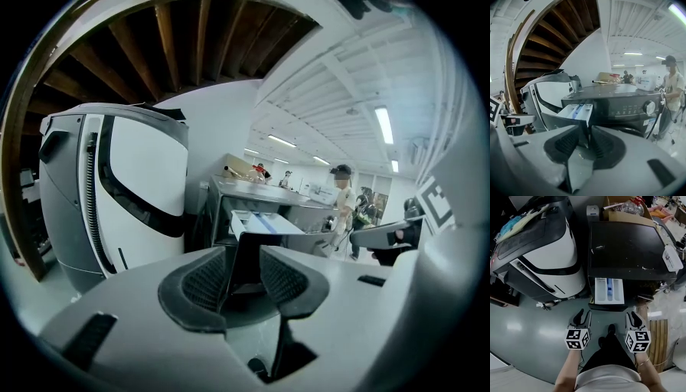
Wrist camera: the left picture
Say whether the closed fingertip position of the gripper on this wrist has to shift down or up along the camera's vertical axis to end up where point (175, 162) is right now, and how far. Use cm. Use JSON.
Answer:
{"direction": "up", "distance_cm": 16.5}

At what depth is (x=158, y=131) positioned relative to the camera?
0.282m

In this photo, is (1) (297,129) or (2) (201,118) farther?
(1) (297,129)

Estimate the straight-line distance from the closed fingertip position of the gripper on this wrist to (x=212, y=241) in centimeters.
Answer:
21.4

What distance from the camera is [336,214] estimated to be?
1.458 feet

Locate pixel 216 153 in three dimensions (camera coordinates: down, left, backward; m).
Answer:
(-0.584, 0.390, -1.601)

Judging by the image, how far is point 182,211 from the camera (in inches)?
19.26

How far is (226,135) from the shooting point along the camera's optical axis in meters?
1.582

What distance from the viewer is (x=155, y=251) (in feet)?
1.117

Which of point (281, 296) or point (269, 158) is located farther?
point (269, 158)

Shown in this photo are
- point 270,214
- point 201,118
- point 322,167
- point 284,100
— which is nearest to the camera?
point 270,214

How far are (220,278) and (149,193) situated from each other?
0.367 metres

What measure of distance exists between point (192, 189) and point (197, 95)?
1.314 metres

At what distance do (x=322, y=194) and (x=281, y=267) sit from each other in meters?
0.578

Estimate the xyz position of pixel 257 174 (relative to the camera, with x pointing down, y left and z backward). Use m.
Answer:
(-0.199, -0.140, -1.162)

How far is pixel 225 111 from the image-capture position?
144.2 centimetres

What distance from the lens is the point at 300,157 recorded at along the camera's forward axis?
5291mm

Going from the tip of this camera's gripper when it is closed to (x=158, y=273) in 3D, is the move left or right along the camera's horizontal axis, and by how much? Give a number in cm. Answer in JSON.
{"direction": "left", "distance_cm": 6.1}

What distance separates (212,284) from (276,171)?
6420 millimetres

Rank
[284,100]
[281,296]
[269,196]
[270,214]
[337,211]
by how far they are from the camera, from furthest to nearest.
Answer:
[284,100]
[337,211]
[269,196]
[270,214]
[281,296]

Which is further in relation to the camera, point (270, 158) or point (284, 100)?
point (270, 158)

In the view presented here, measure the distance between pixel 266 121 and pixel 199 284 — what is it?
3848 mm

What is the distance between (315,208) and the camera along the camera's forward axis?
1.192 ft

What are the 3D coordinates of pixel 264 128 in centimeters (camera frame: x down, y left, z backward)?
(-223.6, -71.2, -364.6)

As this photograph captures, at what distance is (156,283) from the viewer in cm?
4.4

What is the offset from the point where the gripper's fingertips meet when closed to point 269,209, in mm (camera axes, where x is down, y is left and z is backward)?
(-9, -64, -203)

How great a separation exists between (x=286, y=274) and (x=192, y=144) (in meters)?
1.670
